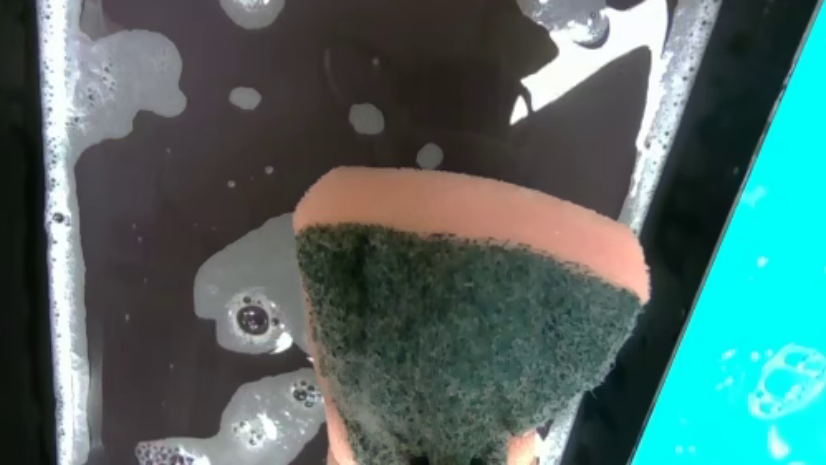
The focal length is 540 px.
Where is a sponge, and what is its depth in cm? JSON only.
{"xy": [479, 283], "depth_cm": 8.4}
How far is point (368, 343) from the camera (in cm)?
8.8
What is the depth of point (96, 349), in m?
0.176
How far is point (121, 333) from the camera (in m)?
0.174
